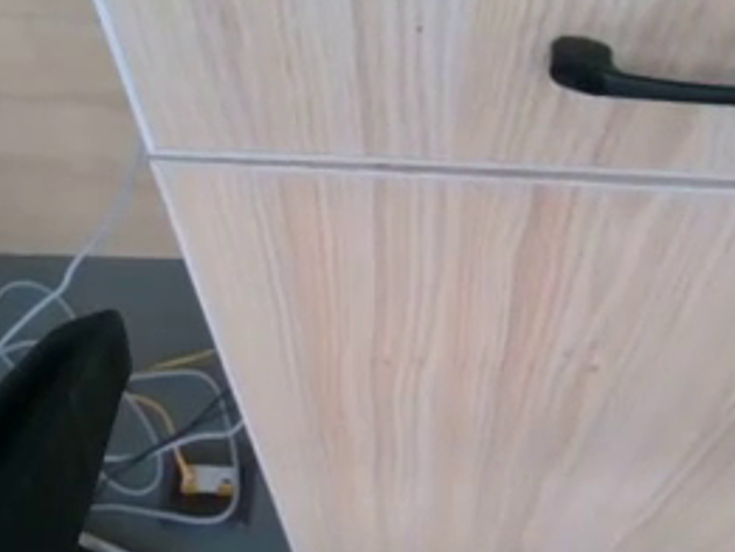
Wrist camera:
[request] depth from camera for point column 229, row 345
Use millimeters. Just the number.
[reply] 525
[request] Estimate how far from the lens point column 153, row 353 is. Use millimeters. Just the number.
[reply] 1154
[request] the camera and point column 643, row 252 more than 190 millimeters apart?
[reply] yes
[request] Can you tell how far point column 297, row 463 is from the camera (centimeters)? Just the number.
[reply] 65.8
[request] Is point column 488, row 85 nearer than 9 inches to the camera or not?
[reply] no
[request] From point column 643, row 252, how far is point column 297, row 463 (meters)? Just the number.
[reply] 0.323
